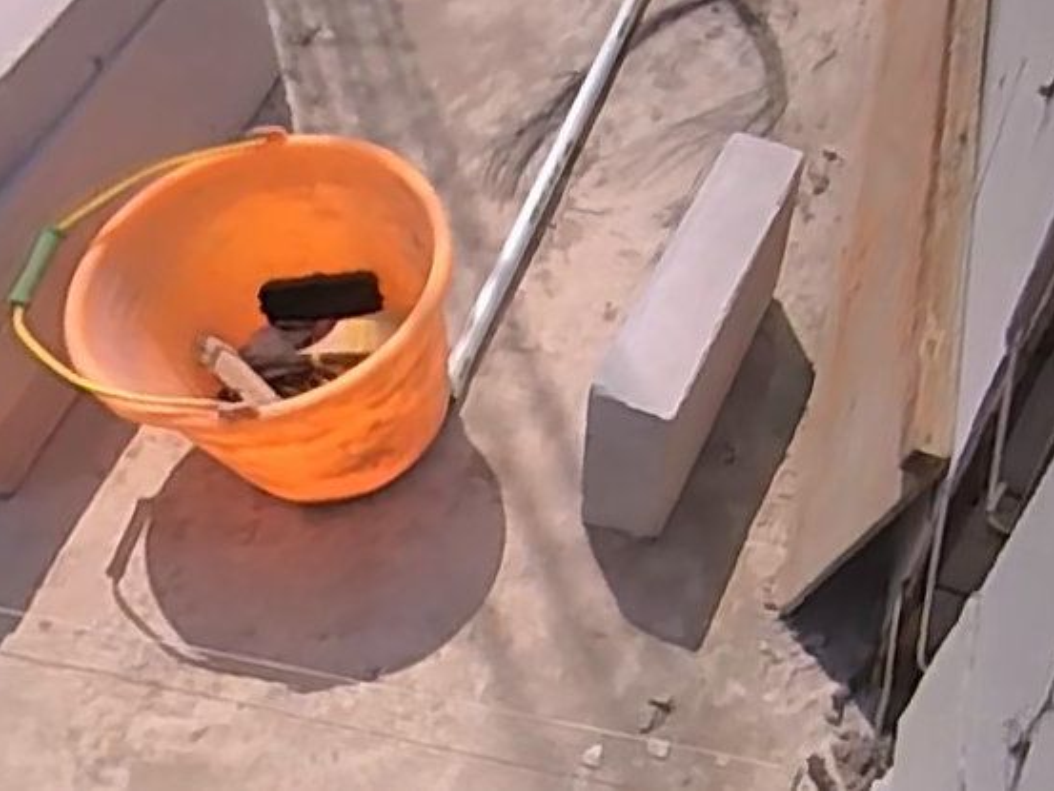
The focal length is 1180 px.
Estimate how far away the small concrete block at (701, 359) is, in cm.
106.1
